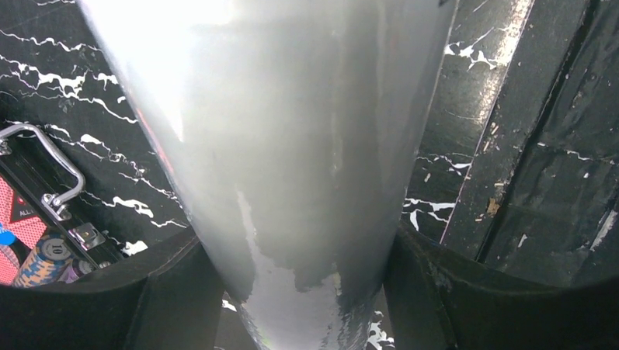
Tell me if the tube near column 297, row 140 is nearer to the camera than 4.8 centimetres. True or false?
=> False.
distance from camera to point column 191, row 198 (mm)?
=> 81 millimetres.
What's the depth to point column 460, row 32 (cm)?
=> 24 centimetres.
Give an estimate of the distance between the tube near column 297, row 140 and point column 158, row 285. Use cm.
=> 5 centimetres.
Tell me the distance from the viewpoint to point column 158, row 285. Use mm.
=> 75 millimetres.
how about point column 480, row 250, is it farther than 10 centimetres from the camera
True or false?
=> True.
